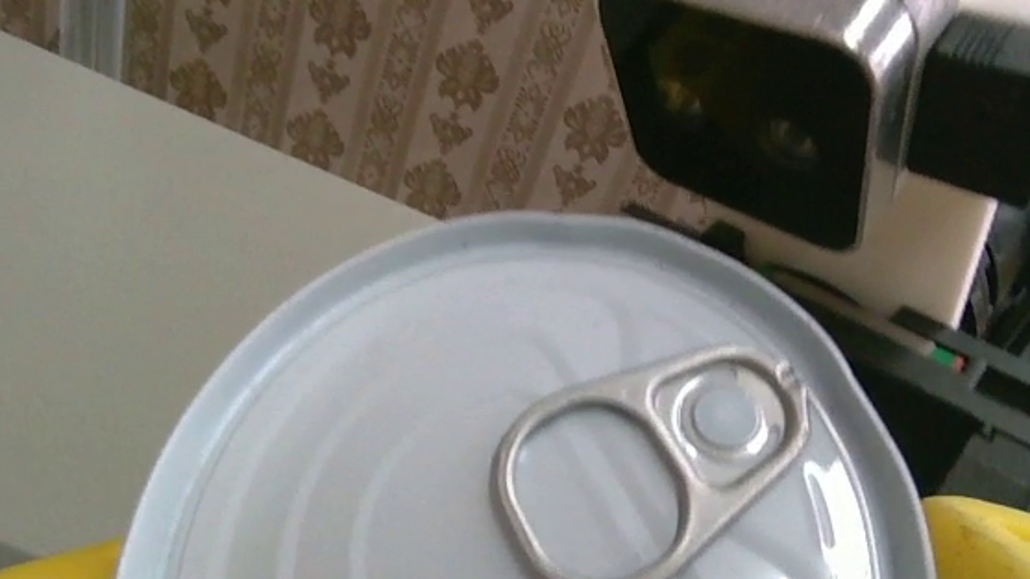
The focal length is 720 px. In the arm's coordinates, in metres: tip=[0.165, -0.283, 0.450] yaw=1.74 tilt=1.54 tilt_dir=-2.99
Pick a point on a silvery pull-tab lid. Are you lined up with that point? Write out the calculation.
Silvery pull-tab lid: at (539, 468)
Where the gripper would land if lowered vertically: (582, 540)
Offset right in the picture ≈ -0.013 m
Offset up in the picture ≈ -0.014 m (measured in the arm's xy plane; from this camera angle, the point appears above the landing spot)
Picture right, in the arm's axes = (cos(yaw), sin(yaw)) = (cos(1.74), sin(1.74)) = (-0.168, 0.986)
Picture up, in the arm's axes = (-sin(yaw), cos(yaw)) = (-0.986, -0.168)
Move = offset right · picture right + offset up · picture up = -0.013 · (-0.168, 0.986) + (-0.014) · (-0.986, -0.168) = (0.016, -0.010) m
Goal = tip + move = (0.165, -0.283) + (0.016, -0.010) = (0.181, -0.293) m
Length of the move = √(0.016² + (-0.010)²) = 0.019 m
Lined up (within 0.02 m)? 0.019 < 0.02, so yes
